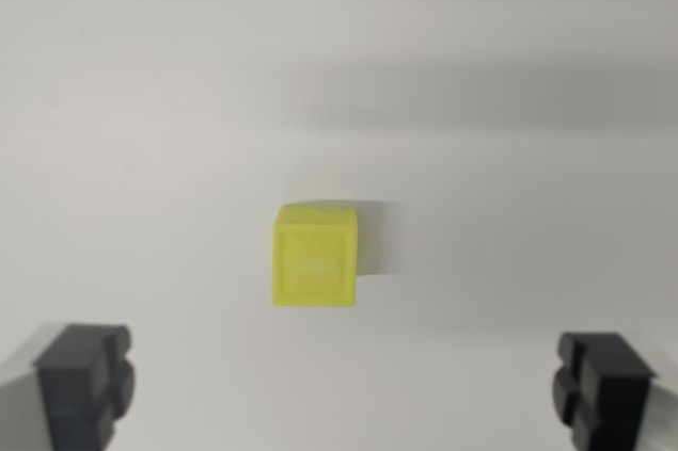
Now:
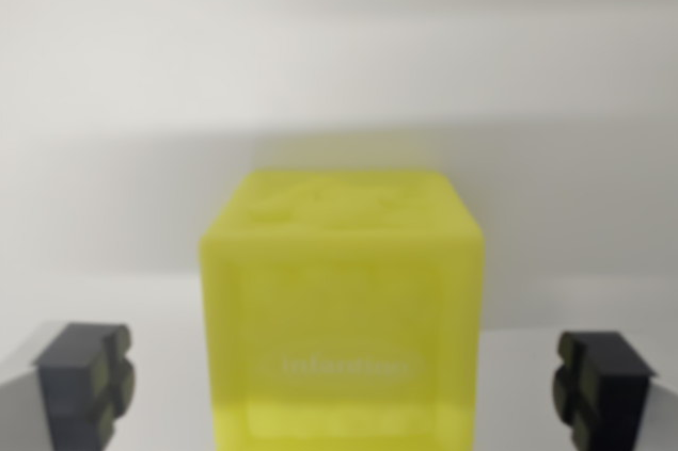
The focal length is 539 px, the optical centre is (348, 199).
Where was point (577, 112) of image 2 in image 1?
[405, 185]
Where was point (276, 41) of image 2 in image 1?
[297, 155]
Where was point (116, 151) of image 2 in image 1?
[234, 192]
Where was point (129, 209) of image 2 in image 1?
[236, 214]
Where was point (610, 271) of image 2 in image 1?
[421, 245]
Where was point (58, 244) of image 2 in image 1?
[206, 227]
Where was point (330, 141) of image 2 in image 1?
[315, 191]
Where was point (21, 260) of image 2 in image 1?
[190, 233]
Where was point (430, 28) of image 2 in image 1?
[352, 153]
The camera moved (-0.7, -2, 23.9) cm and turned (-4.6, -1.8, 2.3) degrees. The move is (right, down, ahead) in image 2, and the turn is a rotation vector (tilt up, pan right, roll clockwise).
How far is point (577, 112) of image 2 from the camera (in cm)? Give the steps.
Same point in image 1: (405, 185)
Lens distortion: small
With the camera's turn undone = (405, 185) rotated by (4.6, 1.8, -2.3) degrees = (421, 139)
Shift in x = 421 - 577 = -156 px
Pixels from centre = 421 - 348 = 73 px
Depth = (focal length × move right - pixels from centre × move ahead) / shift = (539 × (-0.7) - 73 × 23.9) / (-156) = (-377.3 - 1744.7) / (-156) = -2122 / (-156) = 13.6 cm
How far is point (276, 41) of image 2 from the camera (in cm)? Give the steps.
Same point in image 1: (297, 155)
Lens distortion: small
With the camera's turn undone = (297, 155) rotated by (4.6, 1.8, -2.3) degrees = (311, 113)
Shift in y = 113 - 41 = 72 px
Pixels from centre = 113 - 199 = -86 px
Depth = (focal length × move down - pixels from centre × move ahead) / shift = (539 × (-2) - (-86) × 23.9) / 72 = (-1078 - (-2055.4)) / 72 = 977.4 / 72 = 13.6 cm
